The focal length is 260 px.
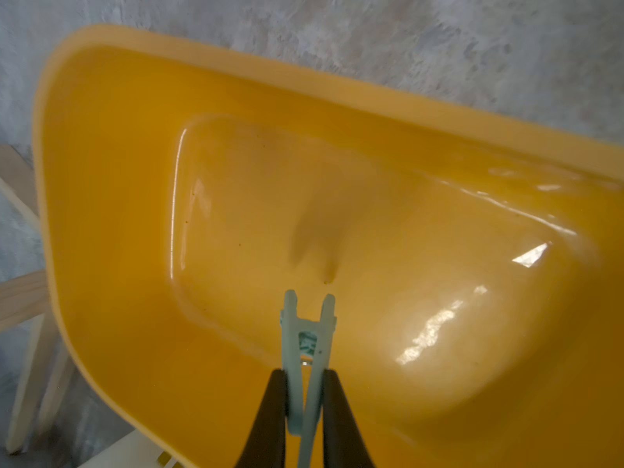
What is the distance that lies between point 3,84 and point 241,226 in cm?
23.9

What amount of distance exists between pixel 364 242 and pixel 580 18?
0.108 m

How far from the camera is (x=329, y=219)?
141mm

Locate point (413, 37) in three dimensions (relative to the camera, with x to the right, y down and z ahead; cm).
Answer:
(4.1, -7.4, 10.5)

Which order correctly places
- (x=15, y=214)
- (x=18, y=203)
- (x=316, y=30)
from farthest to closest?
(x=15, y=214) > (x=18, y=203) > (x=316, y=30)

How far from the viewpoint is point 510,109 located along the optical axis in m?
0.101

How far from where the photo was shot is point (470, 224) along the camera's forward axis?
11.7 centimetres

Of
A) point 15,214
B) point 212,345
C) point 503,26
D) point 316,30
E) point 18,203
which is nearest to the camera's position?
point 503,26

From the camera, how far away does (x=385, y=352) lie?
5.89 inches

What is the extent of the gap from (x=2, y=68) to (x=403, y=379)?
361 millimetres

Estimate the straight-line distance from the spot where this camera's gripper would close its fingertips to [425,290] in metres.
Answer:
0.073

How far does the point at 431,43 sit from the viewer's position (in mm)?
104

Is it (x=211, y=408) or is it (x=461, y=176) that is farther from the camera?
(x=211, y=408)

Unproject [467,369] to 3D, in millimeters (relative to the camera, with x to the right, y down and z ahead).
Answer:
(79, 64, 134)

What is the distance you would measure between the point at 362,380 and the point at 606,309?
114mm

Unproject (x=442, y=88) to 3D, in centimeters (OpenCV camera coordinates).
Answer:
(5.3, -5.5, 10.6)

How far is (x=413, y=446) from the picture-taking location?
15.1cm

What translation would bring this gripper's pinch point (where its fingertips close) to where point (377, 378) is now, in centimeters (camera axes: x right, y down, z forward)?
(3.9, 2.9, 6.0)

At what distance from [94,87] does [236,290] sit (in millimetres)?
117

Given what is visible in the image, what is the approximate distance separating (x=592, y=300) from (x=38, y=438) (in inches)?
20.94

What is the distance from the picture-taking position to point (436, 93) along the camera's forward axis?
107 mm

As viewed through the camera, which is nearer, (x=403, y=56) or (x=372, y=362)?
(x=403, y=56)

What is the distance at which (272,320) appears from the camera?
166 millimetres

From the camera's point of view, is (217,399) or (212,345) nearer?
(217,399)

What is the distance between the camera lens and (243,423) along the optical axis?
14.3 centimetres

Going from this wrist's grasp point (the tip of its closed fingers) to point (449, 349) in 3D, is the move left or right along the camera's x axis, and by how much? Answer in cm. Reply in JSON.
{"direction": "right", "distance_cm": 7.1}

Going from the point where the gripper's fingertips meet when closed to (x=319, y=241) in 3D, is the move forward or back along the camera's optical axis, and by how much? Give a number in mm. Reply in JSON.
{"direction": "forward", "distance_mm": 51}
